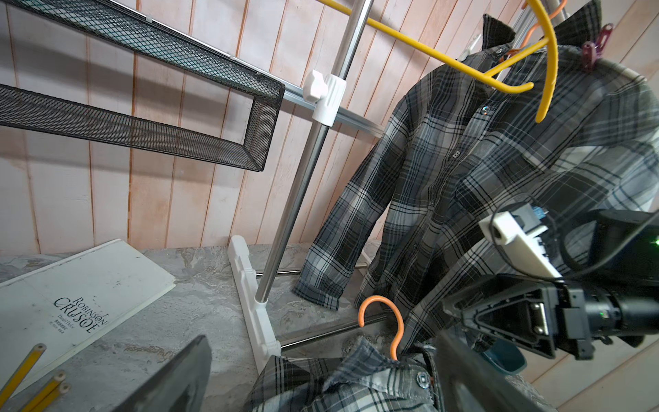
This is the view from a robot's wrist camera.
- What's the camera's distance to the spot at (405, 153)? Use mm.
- 510 millimetres
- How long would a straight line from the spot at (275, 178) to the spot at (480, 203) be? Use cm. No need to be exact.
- 44 centimetres
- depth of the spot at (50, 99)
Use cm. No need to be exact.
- 29 centimetres
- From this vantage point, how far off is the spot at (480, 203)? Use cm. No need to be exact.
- 42 centimetres
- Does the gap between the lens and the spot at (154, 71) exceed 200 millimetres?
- yes
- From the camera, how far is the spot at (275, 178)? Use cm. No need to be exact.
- 58 centimetres
